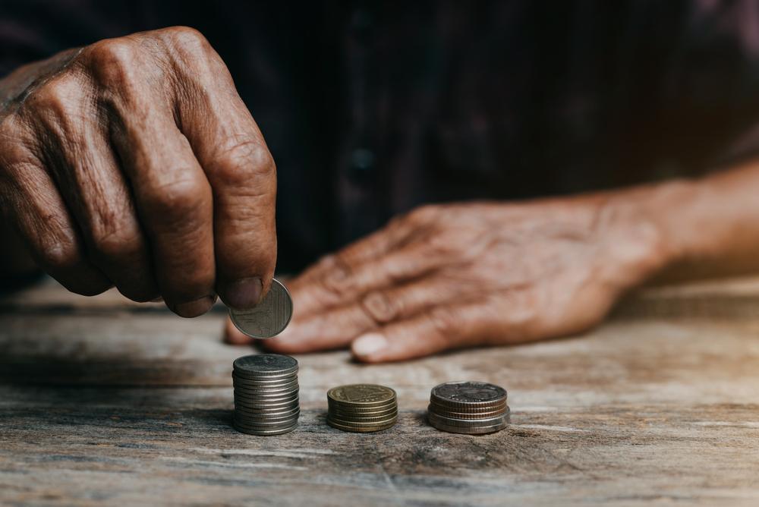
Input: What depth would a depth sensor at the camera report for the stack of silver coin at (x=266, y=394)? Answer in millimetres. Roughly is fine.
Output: 288
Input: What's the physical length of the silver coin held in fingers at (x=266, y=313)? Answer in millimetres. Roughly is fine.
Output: 20
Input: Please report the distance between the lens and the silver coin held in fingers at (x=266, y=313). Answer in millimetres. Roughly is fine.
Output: 321
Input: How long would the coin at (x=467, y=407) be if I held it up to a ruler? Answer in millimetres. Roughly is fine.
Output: 24
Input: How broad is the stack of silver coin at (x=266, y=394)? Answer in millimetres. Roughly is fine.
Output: 19
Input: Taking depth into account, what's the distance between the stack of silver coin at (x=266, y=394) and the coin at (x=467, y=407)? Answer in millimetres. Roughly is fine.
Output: 60
